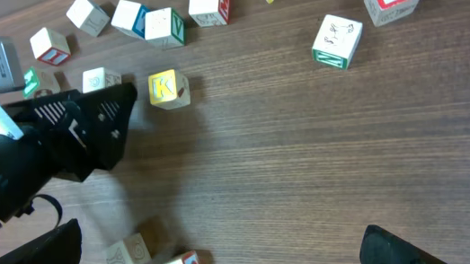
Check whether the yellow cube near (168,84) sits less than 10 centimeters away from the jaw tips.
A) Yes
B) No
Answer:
B
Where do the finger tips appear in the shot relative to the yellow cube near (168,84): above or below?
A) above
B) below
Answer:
B
